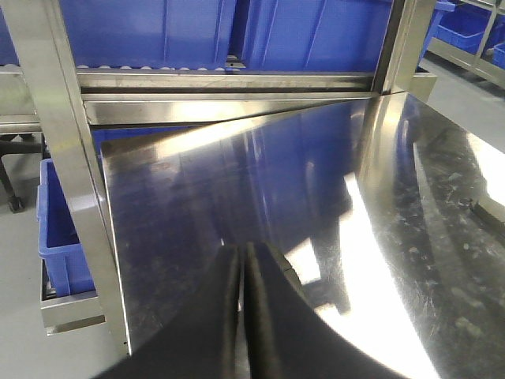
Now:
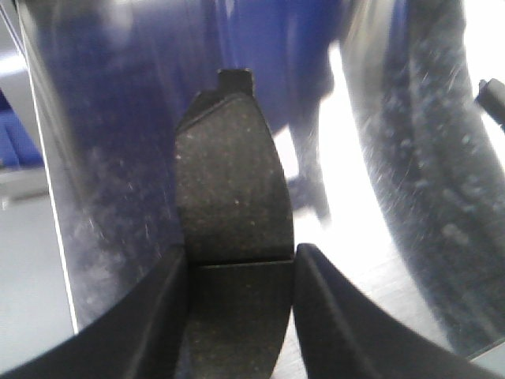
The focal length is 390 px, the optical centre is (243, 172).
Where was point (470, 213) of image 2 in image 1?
[479, 308]
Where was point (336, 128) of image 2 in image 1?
[352, 239]
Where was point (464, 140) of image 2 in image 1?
[464, 248]
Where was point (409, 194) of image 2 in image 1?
[421, 292]
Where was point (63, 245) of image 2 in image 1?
[130, 334]
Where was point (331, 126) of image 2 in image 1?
[348, 237]
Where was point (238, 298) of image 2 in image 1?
moved
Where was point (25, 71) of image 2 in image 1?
[96, 208]
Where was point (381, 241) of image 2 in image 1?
[401, 332]
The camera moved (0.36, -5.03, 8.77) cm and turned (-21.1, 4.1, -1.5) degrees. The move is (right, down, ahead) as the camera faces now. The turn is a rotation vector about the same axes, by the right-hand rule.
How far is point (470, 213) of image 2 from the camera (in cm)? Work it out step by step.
In image 1: (479, 308)
Lens distortion: small
Without the rotation = (479, 308) rotated by (21.1, -4.1, 1.5) degrees = (429, 162)
Disparity in y = 162 - 213 = -51 px
Pixels from centre = 162 - 172 = -10 px
Depth = (focal length * move down - pixels from centre * move ahead) / disparity = (390 * (-5.03) - (-10) * 8.77) / (-51) = (-1961.7 - (-87.7)) / (-51) = -1874 / (-51) = 36.7 cm
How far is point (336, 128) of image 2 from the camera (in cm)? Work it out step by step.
In image 1: (352, 239)
Lens distortion: small
Without the rotation = (352, 239) rotated by (21.1, -4.1, 1.5) degrees = (323, 96)
Disparity in y = 96 - 128 = -32 px
Pixels from centre = 96 - 172 = -76 px
Depth = (focal length * move down - pixels from centre * move ahead) / disparity = (390 * (-5.03) - (-76) * 8.77) / (-32) = (-1961.7 - (-666.52)) / (-32) = -1295.18 / (-32) = 40.5 cm
